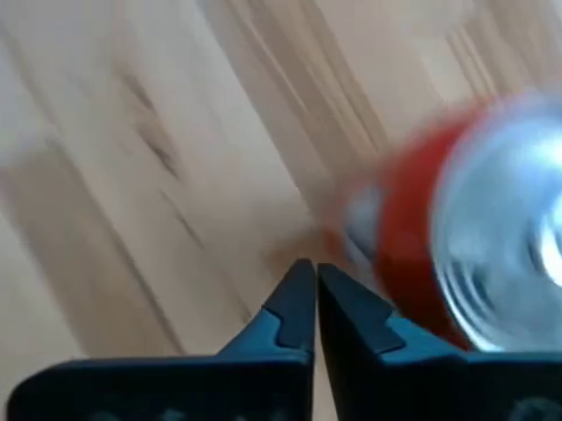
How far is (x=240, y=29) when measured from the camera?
19.2 cm

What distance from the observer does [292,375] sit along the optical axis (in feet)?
0.110

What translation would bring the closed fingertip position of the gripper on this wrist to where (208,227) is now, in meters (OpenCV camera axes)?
(-0.048, -0.010, 0.081)

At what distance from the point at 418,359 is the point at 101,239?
173 mm

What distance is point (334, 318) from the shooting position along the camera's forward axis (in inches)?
3.09

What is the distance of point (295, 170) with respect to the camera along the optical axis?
0.192m

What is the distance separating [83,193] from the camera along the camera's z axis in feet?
0.620

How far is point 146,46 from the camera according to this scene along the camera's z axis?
191 millimetres

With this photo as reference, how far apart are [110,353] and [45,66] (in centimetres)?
14.8

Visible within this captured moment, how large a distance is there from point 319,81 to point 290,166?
0.046 m

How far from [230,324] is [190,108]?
0.111m

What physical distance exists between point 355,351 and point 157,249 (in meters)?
0.144

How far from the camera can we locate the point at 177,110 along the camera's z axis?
19.1cm

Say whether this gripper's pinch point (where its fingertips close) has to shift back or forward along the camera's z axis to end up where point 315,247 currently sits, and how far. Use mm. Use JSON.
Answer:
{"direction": "forward", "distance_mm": 82}

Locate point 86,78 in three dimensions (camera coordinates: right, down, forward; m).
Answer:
(-0.098, -0.066, 0.190)

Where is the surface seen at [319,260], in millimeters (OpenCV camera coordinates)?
(19, 25, 191)

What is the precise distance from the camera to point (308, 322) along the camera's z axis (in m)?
0.067

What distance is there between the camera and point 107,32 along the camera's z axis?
0.191 metres

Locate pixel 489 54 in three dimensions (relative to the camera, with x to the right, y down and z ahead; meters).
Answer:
(0.110, -0.082, 0.195)

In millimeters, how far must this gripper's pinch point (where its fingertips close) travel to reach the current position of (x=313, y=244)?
82

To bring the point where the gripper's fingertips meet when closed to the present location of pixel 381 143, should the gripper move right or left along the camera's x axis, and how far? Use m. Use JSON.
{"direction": "right", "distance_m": 0.039}

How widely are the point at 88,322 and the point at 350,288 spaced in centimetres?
15.8
